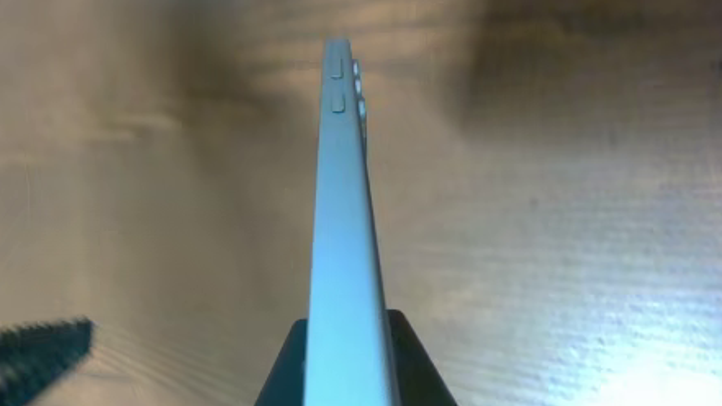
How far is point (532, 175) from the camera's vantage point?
0.208 m

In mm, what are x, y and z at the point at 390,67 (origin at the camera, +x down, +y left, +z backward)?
(-62, -13, -243)

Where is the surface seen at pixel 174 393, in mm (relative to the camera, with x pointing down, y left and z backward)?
(130, 128, -364)

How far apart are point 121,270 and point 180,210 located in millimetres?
92

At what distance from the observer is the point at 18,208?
513mm

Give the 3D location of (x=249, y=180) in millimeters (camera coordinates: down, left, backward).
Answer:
(-13, 65, -305)

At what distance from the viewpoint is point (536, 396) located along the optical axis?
21.3 cm

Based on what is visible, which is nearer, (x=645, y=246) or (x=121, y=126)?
(x=645, y=246)

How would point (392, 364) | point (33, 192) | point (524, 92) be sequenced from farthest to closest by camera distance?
point (33, 192) → point (524, 92) → point (392, 364)

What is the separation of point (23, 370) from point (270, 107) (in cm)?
17.2

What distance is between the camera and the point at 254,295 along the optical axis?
30.8cm

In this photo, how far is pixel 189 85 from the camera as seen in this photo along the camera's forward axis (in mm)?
335

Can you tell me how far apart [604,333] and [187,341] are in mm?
258

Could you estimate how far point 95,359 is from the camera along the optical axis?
429 millimetres

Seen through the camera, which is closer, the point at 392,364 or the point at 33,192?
the point at 392,364

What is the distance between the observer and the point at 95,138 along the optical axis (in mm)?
412

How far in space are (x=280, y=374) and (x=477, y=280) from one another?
0.539 feet

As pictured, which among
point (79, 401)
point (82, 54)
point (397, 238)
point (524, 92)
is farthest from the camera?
point (79, 401)

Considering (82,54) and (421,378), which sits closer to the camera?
(421,378)

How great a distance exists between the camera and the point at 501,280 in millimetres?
218

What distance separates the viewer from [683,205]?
179mm

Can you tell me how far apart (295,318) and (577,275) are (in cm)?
14.9

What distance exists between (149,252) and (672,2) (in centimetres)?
33.6
